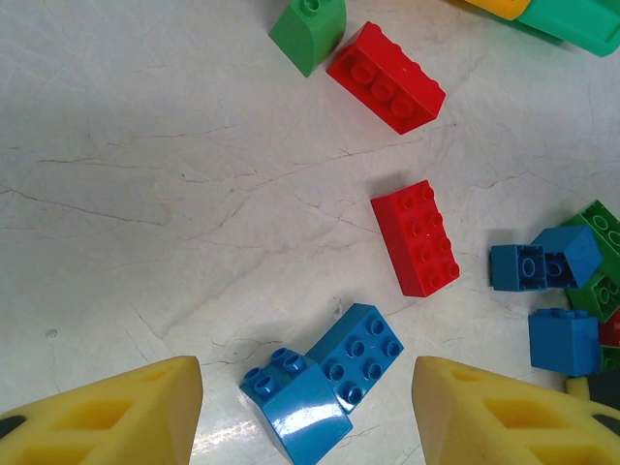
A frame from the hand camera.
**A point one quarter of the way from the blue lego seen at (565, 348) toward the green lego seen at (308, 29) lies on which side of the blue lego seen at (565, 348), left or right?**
left

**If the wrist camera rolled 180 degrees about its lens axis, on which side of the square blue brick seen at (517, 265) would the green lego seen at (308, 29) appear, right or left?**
right

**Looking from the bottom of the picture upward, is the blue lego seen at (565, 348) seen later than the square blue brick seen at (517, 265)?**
no

